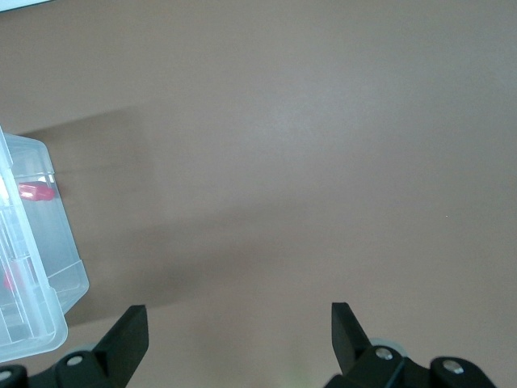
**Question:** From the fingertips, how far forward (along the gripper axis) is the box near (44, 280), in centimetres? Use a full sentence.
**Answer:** The fingertips would draw even with the box near (44, 280) after a forward move of 26.3 cm.

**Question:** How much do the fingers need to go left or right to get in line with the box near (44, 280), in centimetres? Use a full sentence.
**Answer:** With respect to the gripper tips, the lateral displacement of the box near (44, 280) is 28.9 cm left.

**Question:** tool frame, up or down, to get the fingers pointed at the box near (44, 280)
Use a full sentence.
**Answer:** For pointing at the box near (44, 280), the required vertical shift in the gripper frame is down.

